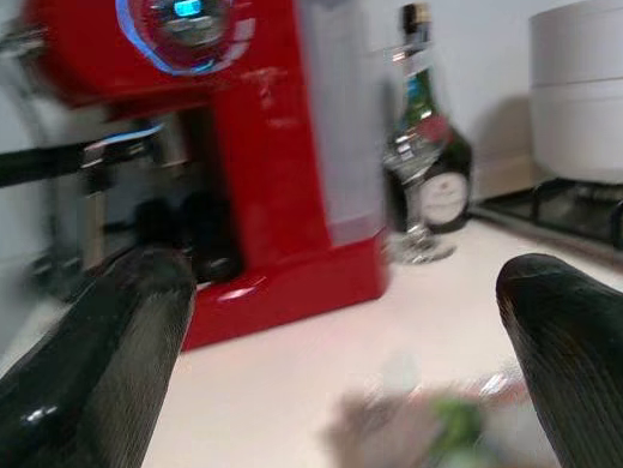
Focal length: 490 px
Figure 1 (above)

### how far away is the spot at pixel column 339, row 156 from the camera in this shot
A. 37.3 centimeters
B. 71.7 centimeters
A

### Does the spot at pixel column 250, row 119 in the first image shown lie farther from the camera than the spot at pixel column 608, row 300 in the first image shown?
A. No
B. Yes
B

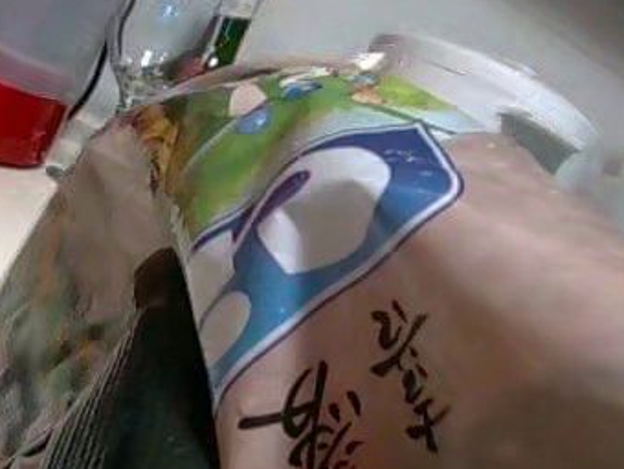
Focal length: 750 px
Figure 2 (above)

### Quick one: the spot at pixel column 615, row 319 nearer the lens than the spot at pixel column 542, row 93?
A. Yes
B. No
A

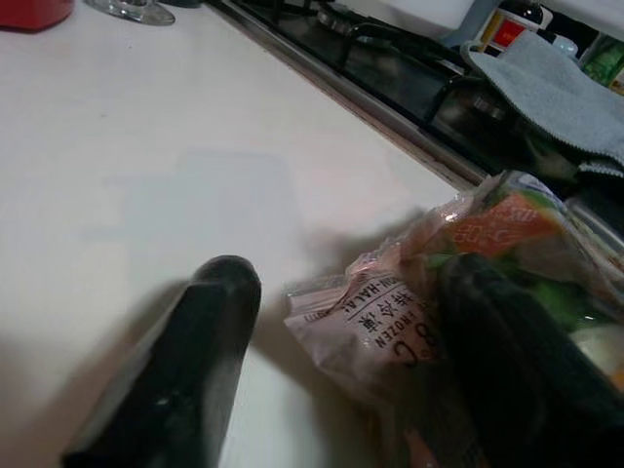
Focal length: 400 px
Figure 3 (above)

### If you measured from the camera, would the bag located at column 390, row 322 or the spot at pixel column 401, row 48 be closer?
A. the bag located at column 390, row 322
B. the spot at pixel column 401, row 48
A

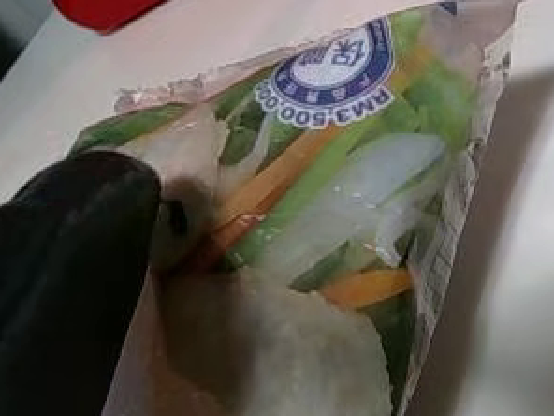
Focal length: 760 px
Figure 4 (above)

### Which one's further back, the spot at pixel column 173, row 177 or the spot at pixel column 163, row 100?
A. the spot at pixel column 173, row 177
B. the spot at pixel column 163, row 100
B

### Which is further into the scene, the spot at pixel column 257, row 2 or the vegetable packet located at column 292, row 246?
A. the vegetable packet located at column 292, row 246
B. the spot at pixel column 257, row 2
B

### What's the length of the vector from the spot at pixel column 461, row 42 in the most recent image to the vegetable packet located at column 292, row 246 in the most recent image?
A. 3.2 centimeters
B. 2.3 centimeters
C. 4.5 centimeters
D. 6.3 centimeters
C

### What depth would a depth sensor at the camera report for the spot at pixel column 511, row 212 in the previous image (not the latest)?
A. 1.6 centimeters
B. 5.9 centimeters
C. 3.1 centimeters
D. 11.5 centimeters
D

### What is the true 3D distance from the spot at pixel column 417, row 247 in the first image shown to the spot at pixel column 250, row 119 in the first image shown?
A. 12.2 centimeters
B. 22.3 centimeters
B

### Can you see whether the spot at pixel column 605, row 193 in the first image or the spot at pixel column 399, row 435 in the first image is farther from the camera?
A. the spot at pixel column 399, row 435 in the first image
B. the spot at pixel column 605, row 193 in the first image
B

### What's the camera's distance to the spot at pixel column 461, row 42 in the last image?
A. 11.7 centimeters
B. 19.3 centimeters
A

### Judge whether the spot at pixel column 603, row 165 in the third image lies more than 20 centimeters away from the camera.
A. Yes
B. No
A

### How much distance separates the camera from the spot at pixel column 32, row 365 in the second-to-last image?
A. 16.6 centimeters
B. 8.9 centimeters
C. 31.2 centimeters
B

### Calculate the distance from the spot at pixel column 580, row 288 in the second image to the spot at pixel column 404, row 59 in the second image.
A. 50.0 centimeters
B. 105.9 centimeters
A

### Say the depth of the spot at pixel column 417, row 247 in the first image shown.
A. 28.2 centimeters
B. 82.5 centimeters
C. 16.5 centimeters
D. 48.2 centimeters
D

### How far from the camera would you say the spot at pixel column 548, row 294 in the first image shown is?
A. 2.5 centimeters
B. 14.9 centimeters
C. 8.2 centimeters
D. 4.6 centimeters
C

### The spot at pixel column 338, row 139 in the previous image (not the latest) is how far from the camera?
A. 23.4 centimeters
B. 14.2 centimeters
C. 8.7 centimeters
A

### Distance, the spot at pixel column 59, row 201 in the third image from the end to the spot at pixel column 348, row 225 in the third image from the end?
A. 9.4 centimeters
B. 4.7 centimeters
A

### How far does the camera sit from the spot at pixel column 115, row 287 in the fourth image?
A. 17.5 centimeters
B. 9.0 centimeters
B

